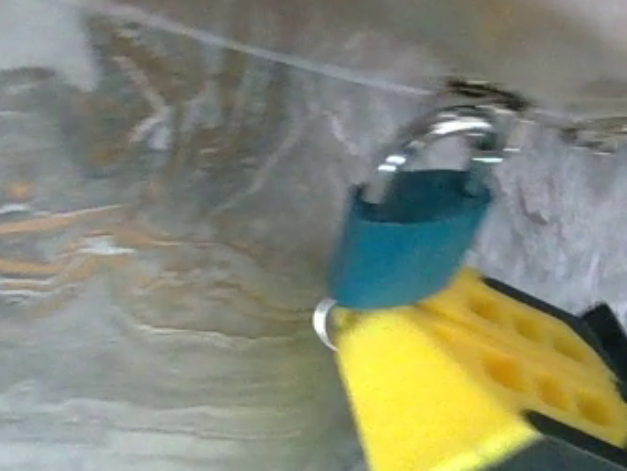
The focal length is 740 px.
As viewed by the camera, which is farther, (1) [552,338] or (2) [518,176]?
(2) [518,176]

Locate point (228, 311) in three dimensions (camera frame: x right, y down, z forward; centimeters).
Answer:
(-1.9, 1.7, 16.5)

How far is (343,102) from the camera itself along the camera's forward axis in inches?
7.15

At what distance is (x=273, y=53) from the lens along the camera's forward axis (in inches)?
6.20

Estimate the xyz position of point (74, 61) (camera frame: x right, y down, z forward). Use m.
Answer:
(-0.039, -0.028, 0.121)

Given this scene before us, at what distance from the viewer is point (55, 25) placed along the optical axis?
11.6cm

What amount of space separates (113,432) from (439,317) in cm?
6.8

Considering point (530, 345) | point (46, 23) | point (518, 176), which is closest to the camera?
point (46, 23)

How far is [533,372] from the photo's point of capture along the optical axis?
0.136 m

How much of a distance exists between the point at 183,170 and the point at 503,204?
14.0cm

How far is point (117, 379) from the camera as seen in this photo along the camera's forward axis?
0.142 meters

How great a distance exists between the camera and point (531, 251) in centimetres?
28.4

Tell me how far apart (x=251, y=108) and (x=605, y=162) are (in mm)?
225

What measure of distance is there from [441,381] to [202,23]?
0.078 m

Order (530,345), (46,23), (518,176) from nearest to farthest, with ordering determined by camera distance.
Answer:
(46,23) < (530,345) < (518,176)

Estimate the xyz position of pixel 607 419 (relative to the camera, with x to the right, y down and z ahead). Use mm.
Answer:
(57, 35, 140)

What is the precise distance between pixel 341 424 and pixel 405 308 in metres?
0.098

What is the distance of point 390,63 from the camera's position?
176 mm

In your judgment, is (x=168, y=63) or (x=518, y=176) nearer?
(x=168, y=63)

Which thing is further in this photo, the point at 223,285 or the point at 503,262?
the point at 503,262

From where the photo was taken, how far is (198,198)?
14.9 centimetres

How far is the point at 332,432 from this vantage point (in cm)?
21.3

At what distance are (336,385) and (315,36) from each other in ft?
0.324
